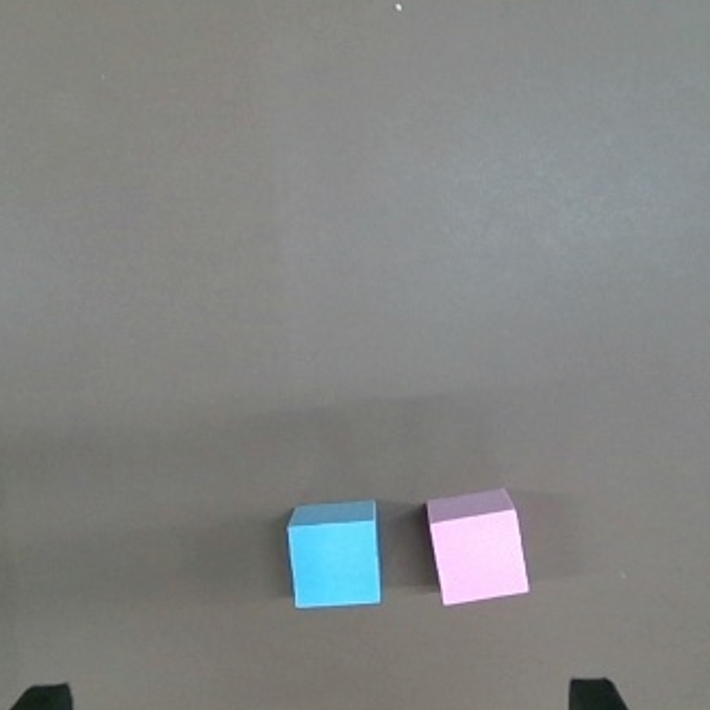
How much is the width of the blue block at (333, 537)? Measure in mm. Return JSON.
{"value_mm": 61}
Tell me how wide the pink block at (476, 539) is. Measure in mm. Return JSON.
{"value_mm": 60}
